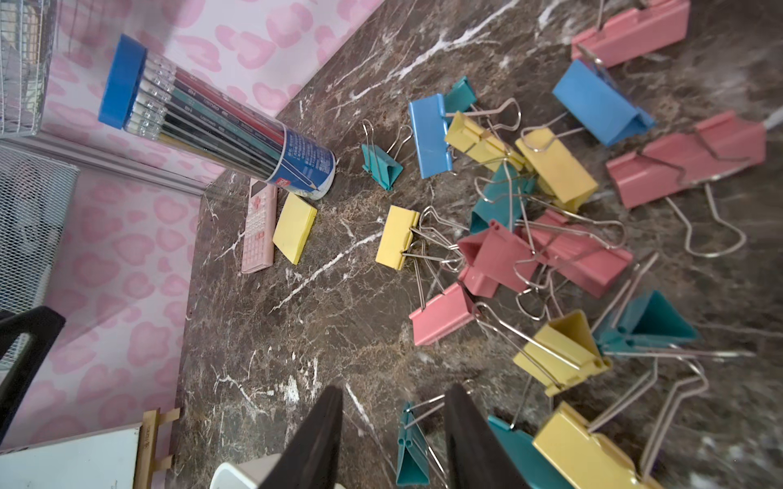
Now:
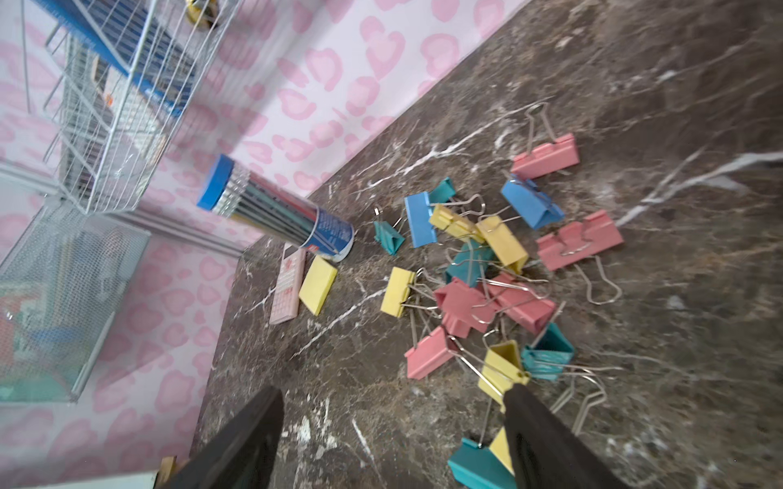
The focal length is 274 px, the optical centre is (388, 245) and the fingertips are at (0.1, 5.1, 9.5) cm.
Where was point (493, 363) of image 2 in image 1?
[548, 342]
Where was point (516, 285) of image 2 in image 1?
[571, 229]
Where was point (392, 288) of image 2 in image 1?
[390, 233]
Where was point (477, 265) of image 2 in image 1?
[518, 202]
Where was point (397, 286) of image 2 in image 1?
[397, 230]
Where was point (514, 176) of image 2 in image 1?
[578, 64]
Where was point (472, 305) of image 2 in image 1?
[517, 260]
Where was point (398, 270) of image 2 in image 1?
[396, 210]
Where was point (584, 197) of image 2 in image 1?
[689, 94]
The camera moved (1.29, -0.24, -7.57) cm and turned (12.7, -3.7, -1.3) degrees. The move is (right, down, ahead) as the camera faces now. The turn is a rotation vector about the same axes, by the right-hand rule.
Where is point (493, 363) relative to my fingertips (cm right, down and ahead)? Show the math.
Same point in image 1: (548, 342)
Lens distortion: small
Corrected for the turn = (548, 342) rotated by (-12.7, 3.7, 1.3) degrees = (591, 429)
Disparity in x = 591 - 493 = 98 px
Pixels from centre = 591 - 388 = 203 px
Depth = (focal length × move right - pixels from centre × move ahead) / disparity = (274 × 1.29 - 203 × (-7.57)) / 98 = (353.46 - (-1536.71)) / 98 = 1890.17 / 98 = 19.3 cm
Right of the camera ≈ 7.4 cm
Down from the camera ≈ 7.8 cm
Offset = (right, down, depth) - fingertips = (7.4, 7.8, 19.3) - (0.1, 5.1, 9.5) = (7.3, 2.7, 9.8) cm
Between the fingers? no
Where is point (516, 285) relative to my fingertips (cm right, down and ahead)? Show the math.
Same point in image 1: (571, 229)
Lens distortion: small
Corrected for the turn = (571, 229) rotated by (-12.7, 3.7, 1.3) degrees = (600, 296)
Disparity in x = 600 - 516 = 84 px
Pixels from centre = 600 - 388 = 212 px
Depth = (focal length × move right - pixels from centre × move ahead) / disparity = (274 × 1.29 - 212 × (-7.57)) / 84 = (353.46 - (-1604.84)) / 84 = 1958.3 / 84 = 23.3 cm
Right of the camera ≈ 10.8 cm
Down from the camera ≈ 3.2 cm
Offset = (right, down, depth) - fingertips = (10.8, 3.2, 23.3) - (0.1, 5.1, 9.5) = (10.7, -1.9, 13.8) cm
Between the fingers? no
